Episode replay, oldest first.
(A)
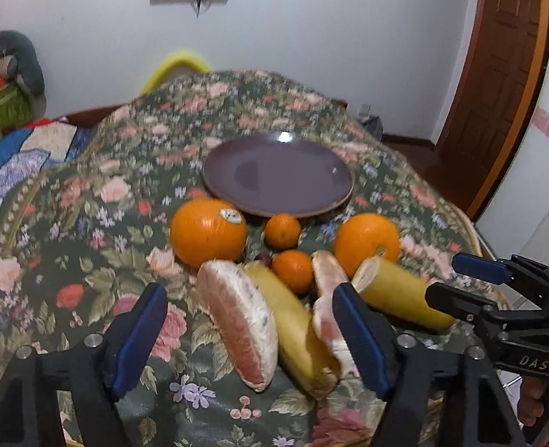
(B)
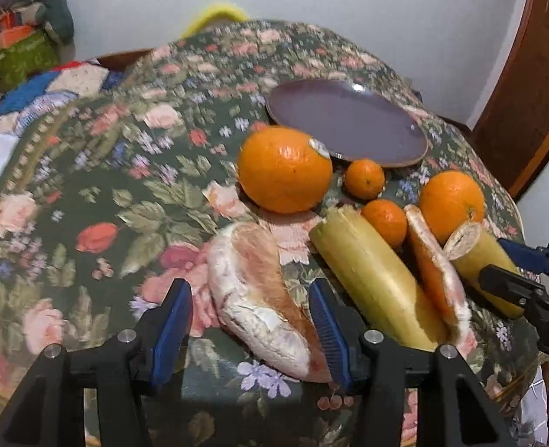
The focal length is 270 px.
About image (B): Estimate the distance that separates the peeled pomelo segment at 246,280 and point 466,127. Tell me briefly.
~265.0 centimeters
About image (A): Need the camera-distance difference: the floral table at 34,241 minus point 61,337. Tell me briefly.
Approximately 8.3 centimeters.
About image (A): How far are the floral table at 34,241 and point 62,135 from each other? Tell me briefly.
70.9 centimeters
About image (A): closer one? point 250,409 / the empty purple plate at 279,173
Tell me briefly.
point 250,409
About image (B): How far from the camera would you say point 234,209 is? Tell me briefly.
Roughly 18.0 centimeters.
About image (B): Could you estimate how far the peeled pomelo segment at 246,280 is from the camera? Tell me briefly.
About 10.7 centimeters from the camera.
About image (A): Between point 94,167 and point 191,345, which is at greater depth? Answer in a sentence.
My answer is point 94,167.
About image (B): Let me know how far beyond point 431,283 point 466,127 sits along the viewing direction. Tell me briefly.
by 173.8 centimeters
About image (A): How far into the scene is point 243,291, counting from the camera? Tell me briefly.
16.3 centimeters or so.
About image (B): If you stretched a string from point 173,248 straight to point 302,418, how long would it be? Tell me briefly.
Straight line: 11.3 centimeters.
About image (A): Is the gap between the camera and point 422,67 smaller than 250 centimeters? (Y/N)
Y
